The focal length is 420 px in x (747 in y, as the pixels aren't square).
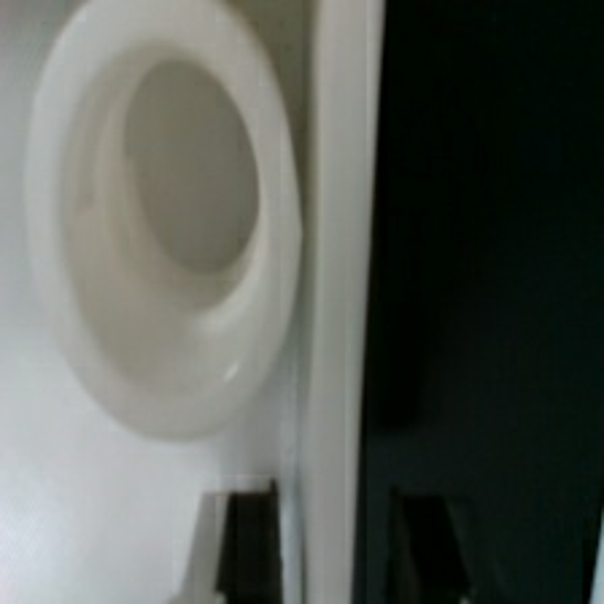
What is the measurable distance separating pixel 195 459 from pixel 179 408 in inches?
1.06

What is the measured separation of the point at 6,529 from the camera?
0.087 metres

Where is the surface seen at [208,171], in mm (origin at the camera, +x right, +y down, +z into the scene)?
(-18, -13, 79)

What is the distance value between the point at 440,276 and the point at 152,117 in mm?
59

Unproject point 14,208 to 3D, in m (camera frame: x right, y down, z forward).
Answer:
(-0.055, -0.009, 0.080)

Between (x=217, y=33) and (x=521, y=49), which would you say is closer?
(x=217, y=33)

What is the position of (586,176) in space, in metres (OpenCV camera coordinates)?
(0.057, -0.014, 0.087)

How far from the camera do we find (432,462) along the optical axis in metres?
0.098

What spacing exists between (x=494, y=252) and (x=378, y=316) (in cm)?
2.5

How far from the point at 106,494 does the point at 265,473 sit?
0.106 feet

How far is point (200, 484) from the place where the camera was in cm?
8.7

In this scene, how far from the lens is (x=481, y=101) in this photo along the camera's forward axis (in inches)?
3.25

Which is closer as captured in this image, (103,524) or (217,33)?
(217,33)

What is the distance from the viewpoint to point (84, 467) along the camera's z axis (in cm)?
8.5

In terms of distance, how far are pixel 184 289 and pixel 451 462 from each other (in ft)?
0.208

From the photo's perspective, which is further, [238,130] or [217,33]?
[238,130]

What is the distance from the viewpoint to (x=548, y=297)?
92mm

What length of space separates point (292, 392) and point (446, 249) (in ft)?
0.117

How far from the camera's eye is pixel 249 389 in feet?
0.202

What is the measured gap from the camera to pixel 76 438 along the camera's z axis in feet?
0.275

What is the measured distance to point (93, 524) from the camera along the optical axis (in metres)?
0.088

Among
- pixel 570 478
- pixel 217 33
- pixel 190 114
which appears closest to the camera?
pixel 217 33

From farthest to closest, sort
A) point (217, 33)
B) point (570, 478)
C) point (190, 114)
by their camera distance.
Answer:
point (570, 478) → point (190, 114) → point (217, 33)
